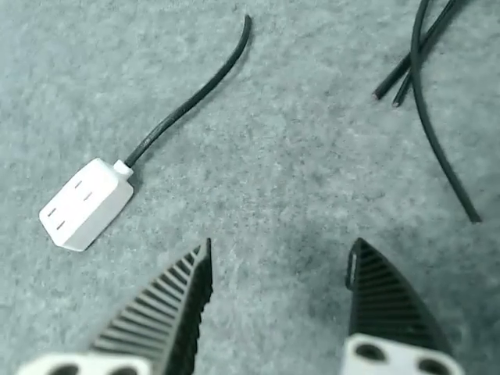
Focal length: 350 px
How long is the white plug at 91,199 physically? ~5.7 cm
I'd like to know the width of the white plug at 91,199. ~3.4 cm
